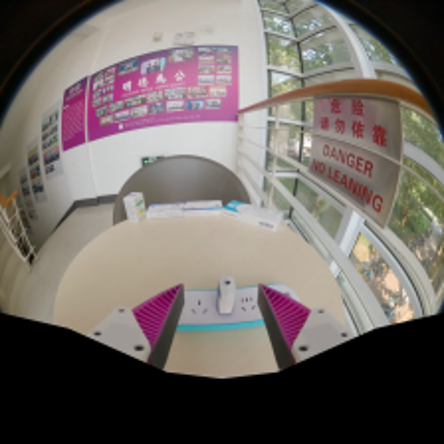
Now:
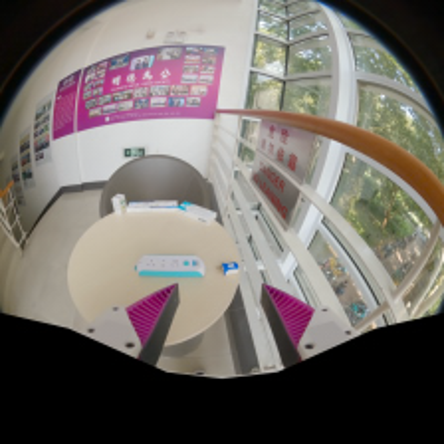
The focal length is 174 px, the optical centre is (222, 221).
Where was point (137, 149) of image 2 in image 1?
[156, 157]
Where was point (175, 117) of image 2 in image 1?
[195, 121]
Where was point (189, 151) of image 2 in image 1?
[213, 157]
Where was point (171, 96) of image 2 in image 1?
[189, 98]
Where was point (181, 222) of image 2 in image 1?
[233, 229]
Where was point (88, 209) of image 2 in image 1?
[104, 223]
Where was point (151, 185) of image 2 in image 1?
[176, 190]
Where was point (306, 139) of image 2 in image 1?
[391, 106]
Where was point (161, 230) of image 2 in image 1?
[204, 243]
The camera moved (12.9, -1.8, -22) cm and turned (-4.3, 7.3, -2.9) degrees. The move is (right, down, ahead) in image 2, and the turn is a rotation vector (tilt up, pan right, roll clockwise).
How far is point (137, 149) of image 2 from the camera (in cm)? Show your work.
Match in image 1: (156, 157)
Lens distortion: too large to triangulate
Depth ≈ 212.9 cm
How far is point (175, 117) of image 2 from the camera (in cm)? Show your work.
Match in image 1: (195, 121)
Lens distortion: too large to triangulate
Depth ≈ 195.9 cm
